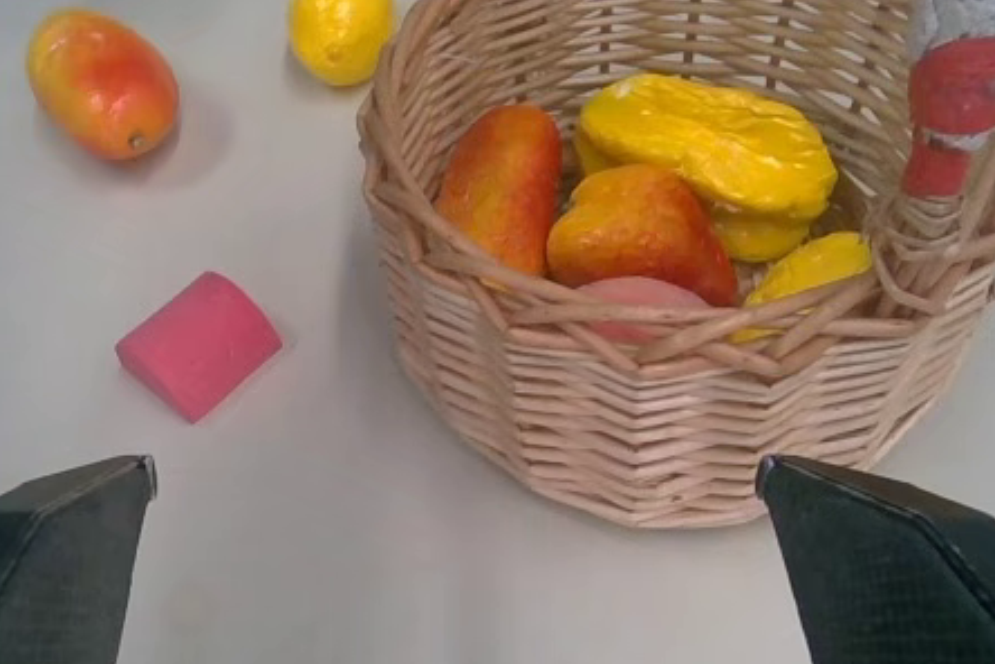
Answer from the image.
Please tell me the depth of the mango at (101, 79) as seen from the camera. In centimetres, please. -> 39.2 cm.
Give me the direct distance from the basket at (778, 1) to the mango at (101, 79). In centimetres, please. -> 28.1 cm.
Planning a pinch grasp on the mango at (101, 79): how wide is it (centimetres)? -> 7.9 cm.
